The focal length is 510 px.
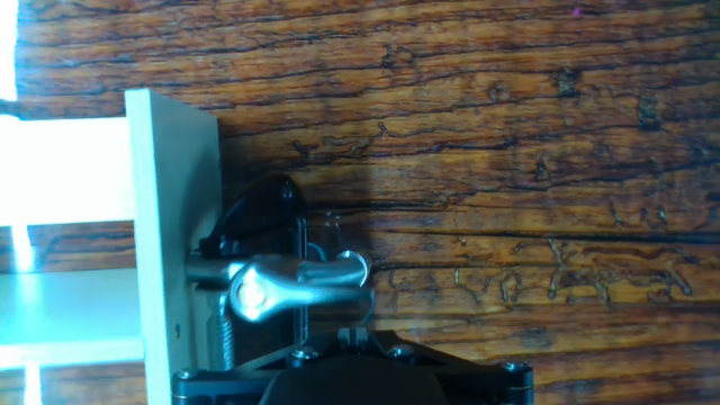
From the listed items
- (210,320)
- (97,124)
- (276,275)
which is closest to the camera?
(276,275)

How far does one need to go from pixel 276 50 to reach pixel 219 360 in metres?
0.245

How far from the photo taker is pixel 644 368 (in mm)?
464

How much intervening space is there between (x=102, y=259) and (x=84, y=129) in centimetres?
10.4

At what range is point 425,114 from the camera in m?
0.429

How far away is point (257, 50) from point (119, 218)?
17.4 centimetres

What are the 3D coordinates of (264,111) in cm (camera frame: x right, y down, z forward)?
(-8.1, -7.0, 41.7)

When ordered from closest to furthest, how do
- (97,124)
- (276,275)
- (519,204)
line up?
1. (276,275)
2. (97,124)
3. (519,204)

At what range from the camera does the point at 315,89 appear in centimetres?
41.9

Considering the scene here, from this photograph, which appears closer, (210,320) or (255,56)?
(210,320)

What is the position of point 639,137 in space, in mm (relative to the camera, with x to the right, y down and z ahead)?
(242, -53, 447)

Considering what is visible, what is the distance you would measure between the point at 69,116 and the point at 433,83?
0.294 meters

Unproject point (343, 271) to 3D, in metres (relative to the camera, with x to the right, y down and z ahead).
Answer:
(-0.011, 0.042, 0.291)

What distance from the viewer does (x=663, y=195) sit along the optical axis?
0.453 metres

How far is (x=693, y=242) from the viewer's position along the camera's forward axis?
459mm

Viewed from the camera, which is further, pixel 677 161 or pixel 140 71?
pixel 677 161

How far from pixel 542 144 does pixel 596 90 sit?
66 mm

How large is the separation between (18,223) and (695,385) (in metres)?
0.602

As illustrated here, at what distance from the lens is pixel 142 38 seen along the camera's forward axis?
1.324ft

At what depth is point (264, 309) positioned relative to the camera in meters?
0.249

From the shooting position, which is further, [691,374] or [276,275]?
[691,374]

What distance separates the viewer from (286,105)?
0.418 m

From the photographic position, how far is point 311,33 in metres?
0.415
